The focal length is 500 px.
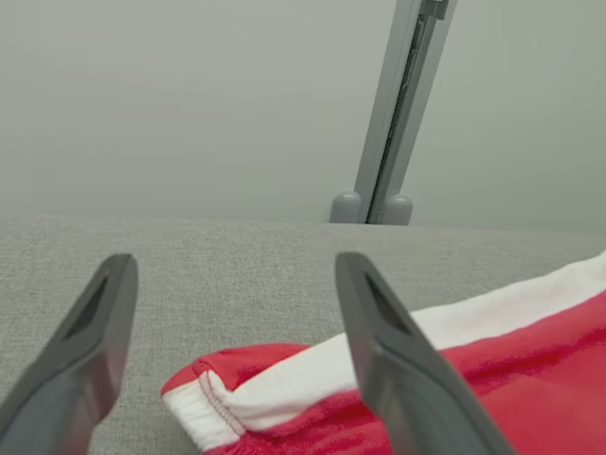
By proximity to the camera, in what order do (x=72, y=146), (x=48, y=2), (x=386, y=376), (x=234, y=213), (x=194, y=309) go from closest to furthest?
(x=386, y=376) < (x=194, y=309) < (x=48, y=2) < (x=72, y=146) < (x=234, y=213)

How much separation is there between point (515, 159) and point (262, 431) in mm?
664

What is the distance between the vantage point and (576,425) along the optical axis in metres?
0.193

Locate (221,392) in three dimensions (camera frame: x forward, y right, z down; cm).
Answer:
(15.4, -2.5, 5.1)

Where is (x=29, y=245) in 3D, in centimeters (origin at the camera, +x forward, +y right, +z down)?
(28.7, -16.5, 1.1)

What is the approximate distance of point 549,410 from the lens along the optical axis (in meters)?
0.195

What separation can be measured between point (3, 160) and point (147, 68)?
0.219 m

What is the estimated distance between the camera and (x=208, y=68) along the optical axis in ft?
1.917

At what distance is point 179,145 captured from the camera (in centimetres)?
62.6

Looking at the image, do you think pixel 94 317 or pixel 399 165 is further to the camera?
pixel 399 165

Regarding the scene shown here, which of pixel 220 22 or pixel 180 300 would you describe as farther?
pixel 220 22

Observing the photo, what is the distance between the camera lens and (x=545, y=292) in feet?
0.870

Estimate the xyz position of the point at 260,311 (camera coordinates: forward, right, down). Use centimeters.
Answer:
(25.5, -2.2, 4.3)

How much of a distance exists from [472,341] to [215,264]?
144 millimetres

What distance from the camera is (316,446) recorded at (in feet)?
0.506

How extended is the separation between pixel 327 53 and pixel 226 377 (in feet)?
1.680

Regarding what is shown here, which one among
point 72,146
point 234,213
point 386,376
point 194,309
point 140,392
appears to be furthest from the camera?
point 234,213

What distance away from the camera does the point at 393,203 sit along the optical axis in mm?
725

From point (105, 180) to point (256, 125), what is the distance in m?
0.208

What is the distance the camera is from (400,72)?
0.636 meters

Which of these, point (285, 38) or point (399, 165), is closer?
point (285, 38)

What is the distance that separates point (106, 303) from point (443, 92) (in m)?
0.633

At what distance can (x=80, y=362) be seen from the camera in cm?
7.3
